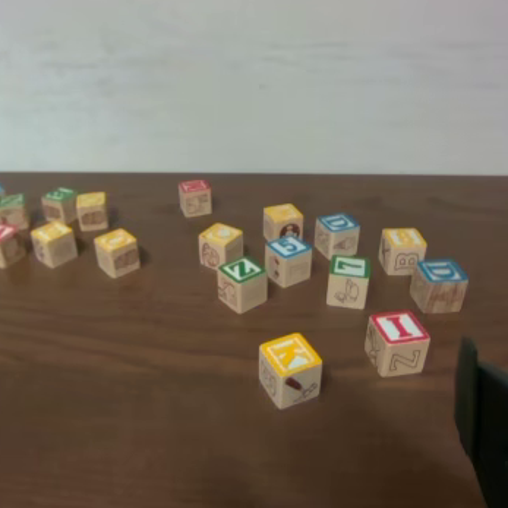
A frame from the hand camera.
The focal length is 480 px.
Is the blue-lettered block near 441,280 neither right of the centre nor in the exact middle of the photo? no
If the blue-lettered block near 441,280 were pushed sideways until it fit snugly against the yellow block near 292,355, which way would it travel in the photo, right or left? left
